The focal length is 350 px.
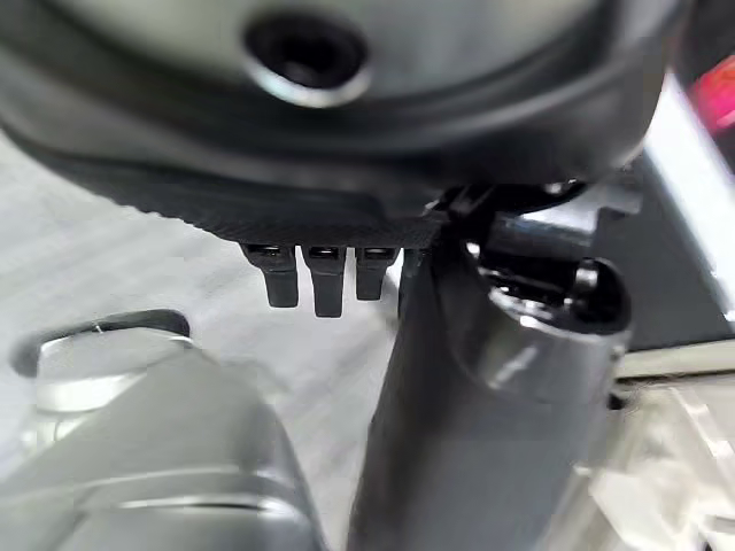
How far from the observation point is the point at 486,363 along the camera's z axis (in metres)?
0.07

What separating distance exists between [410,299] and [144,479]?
0.15 meters

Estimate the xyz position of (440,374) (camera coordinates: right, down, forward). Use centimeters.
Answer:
(1.2, 1.8, 7.1)

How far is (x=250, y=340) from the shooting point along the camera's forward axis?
2.042 ft

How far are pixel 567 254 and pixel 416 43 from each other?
4.7 centimetres

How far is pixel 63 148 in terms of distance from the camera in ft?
0.17

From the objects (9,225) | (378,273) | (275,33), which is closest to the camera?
(275,33)

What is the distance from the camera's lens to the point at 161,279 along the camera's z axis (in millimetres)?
583

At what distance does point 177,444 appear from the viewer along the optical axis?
0.17 metres

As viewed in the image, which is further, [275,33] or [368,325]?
[368,325]

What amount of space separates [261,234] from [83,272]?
0.64m

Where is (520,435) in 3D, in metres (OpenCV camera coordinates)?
(0.027, 0.029, 0.070)

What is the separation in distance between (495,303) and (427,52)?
4.0 centimetres

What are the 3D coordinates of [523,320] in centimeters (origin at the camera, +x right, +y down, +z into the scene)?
(2.4, 0.6, 6.1)

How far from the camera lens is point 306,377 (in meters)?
0.65

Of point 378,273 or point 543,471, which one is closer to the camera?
point 543,471

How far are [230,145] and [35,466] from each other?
0.21 metres

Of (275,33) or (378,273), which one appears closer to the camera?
(275,33)

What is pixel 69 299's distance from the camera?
20.85 inches

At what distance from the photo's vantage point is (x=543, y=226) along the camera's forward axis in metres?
0.07

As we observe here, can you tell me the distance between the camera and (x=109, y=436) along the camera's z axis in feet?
0.58

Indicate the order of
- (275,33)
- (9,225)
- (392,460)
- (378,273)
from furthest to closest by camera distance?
(9,225) > (378,273) > (392,460) > (275,33)

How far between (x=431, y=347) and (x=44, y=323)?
678 mm
